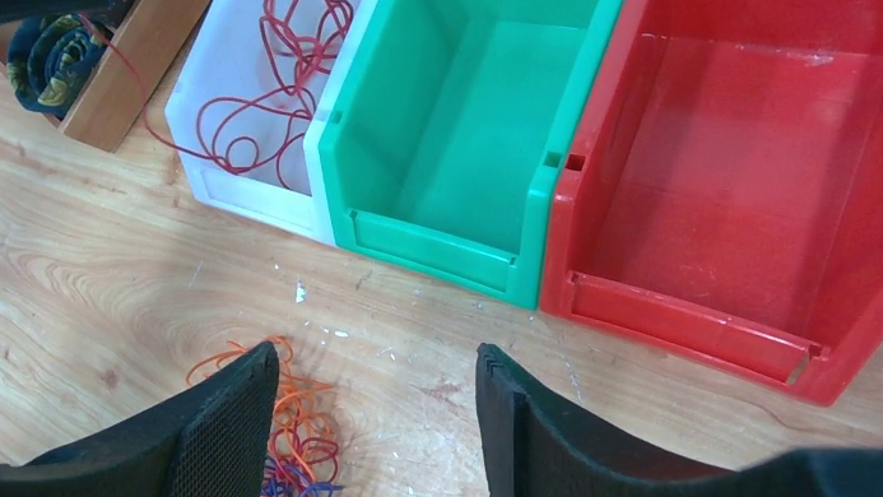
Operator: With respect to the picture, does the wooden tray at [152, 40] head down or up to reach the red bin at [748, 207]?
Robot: down
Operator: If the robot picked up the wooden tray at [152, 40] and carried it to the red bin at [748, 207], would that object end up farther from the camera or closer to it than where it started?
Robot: closer
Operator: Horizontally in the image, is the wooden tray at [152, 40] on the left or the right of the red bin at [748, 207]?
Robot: left
